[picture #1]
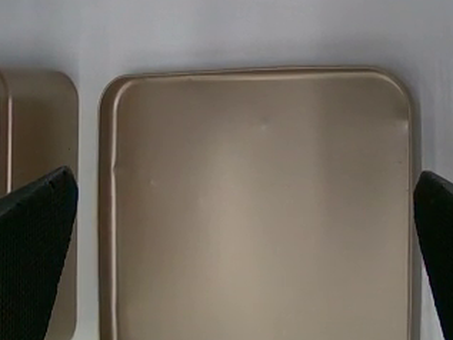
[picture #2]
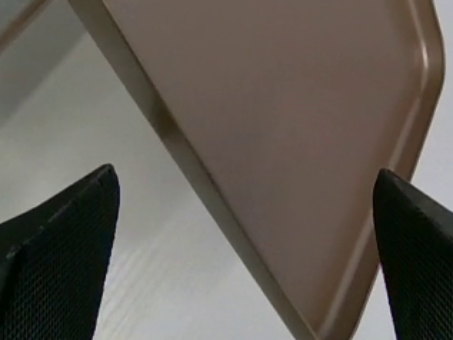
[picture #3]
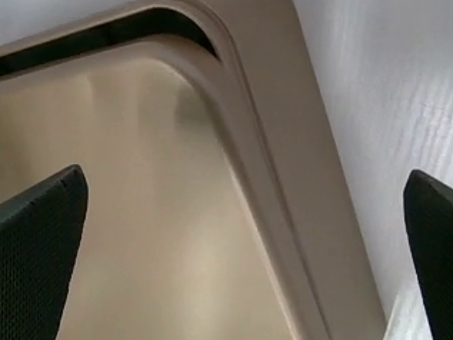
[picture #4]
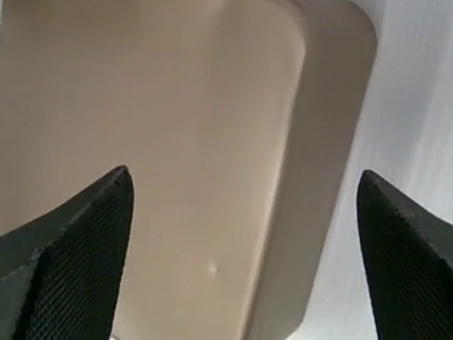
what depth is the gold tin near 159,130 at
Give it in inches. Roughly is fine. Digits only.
9
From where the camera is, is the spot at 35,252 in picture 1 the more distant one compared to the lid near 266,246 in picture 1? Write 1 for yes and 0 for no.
0
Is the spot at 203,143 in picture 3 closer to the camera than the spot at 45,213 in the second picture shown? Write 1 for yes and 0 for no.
0
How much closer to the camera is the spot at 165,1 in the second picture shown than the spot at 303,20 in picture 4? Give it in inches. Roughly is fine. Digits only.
2
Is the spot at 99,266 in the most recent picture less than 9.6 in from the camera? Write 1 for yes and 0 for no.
1
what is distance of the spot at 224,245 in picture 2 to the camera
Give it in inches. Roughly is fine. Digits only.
13
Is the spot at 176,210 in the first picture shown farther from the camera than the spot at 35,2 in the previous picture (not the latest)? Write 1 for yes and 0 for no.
1
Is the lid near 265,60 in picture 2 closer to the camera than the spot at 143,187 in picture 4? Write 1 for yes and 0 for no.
1
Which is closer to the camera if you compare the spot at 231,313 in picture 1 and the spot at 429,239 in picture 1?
spot at 429,239 in picture 1
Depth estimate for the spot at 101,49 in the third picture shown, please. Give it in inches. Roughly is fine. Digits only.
7
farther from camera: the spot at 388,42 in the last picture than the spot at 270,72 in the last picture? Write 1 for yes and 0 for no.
1
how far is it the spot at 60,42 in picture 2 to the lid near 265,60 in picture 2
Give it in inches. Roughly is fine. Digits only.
6
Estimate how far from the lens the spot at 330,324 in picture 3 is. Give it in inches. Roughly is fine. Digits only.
8
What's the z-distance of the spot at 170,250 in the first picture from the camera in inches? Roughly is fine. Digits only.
13
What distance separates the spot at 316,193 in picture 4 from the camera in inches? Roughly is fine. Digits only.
10
